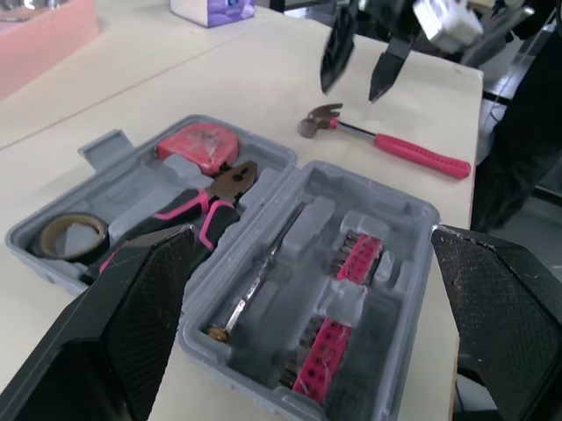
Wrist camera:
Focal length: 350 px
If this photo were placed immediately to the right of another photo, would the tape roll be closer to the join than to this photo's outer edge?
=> yes
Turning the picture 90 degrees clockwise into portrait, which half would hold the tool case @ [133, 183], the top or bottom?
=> top
